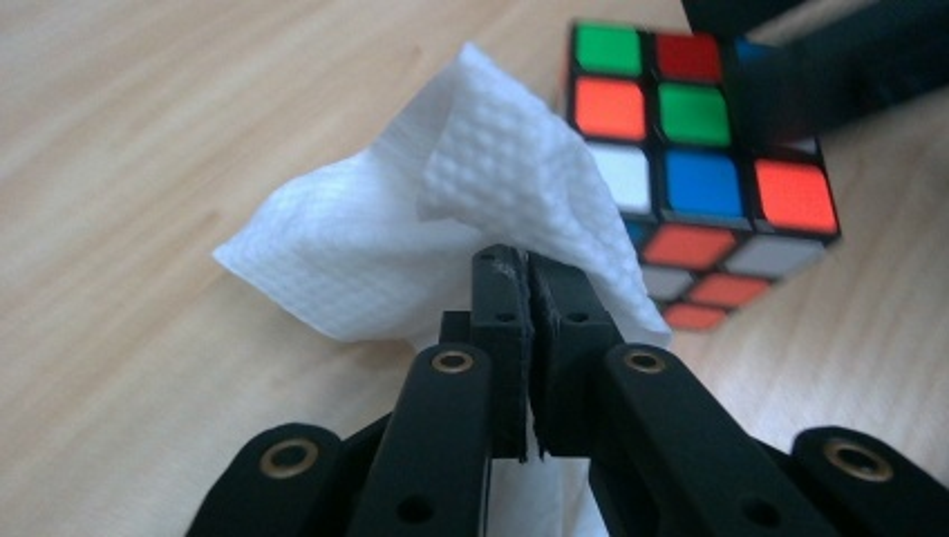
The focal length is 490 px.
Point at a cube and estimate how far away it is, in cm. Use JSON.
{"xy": [697, 189], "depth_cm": 9.8}
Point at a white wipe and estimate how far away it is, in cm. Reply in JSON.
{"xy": [428, 224], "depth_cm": 9.0}
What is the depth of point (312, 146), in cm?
17.0
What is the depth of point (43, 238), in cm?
15.2
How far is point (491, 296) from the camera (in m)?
0.071
